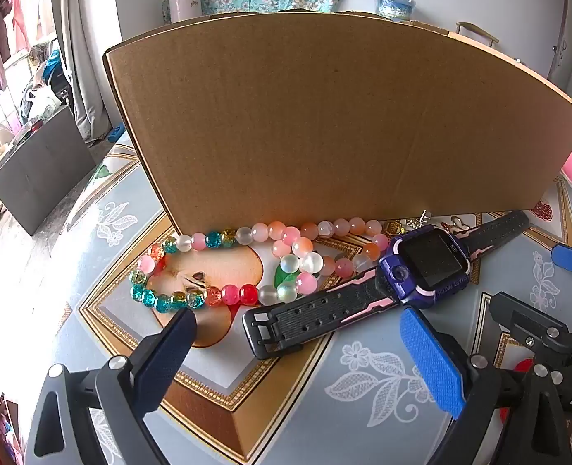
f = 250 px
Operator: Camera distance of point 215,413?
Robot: 3.6 inches or so.
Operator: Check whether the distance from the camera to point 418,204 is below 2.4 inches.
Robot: No
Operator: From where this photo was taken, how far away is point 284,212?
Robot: It's about 5.6 inches away.
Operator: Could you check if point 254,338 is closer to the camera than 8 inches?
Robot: Yes
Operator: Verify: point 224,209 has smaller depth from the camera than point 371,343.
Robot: No
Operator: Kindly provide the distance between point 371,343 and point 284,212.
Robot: I'd say 3.3 inches.
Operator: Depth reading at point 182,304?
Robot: 4.9 inches.
